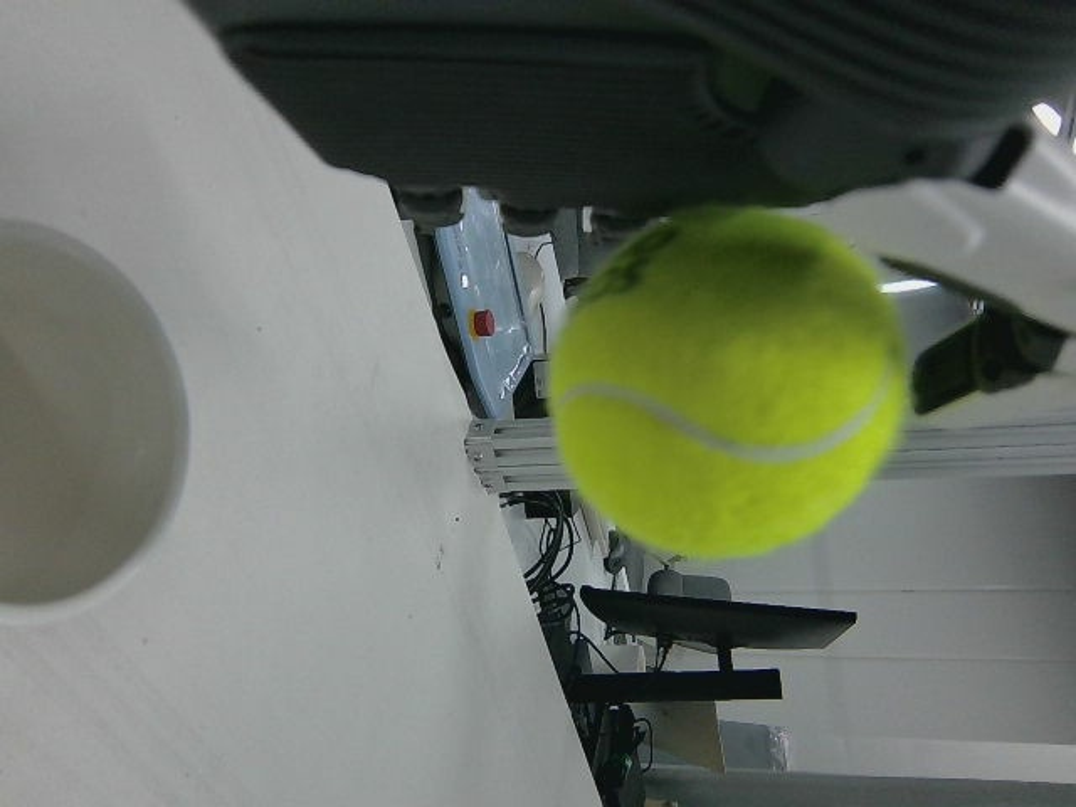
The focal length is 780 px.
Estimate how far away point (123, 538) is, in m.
0.216
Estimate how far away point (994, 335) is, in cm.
19.9
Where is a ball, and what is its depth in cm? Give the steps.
Pixel: (730, 387)
Edge pixels: (550, 383), (905, 383)
Apparent span = 905 - 550 = 355 px
Physical span ≈ 8.0 cm
Depth = focal length · physical span / apparent span = 780 · 8.0 / 355 = 17.6 cm
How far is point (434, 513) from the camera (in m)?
0.613
